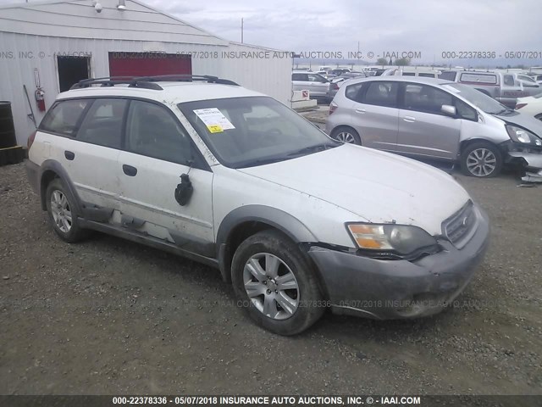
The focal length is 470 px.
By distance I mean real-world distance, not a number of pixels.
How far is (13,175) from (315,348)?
22.1 ft

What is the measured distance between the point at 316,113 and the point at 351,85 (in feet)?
32.7

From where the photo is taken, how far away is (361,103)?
29.0ft

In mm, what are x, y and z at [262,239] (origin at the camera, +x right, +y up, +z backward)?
(-60, -242, -3178)

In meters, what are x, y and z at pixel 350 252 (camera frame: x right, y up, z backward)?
(0.48, -0.29, -2.85)

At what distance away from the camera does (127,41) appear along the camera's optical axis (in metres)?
11.4

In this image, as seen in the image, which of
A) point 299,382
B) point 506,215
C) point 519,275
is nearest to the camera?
point 299,382

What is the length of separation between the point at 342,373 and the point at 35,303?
2467 millimetres

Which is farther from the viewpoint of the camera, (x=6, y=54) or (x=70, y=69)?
(x=70, y=69)

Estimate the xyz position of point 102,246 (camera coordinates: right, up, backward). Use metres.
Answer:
(-1.74, -0.44, -4.86)

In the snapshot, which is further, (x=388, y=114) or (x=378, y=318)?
(x=388, y=114)

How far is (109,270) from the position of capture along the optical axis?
4301 millimetres

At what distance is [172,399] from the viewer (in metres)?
2.66

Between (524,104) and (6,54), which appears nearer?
(6,54)

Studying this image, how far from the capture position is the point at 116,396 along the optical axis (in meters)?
2.69

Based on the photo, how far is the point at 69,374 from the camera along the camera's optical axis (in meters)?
2.87

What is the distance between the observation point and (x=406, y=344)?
3.13 metres

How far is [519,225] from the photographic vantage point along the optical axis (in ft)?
17.9

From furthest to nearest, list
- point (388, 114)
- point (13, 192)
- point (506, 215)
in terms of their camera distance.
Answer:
point (388, 114)
point (13, 192)
point (506, 215)

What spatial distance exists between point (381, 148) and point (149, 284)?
5767mm

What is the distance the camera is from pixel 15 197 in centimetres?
662

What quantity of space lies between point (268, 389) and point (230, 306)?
1004 mm

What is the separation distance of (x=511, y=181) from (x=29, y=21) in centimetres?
951
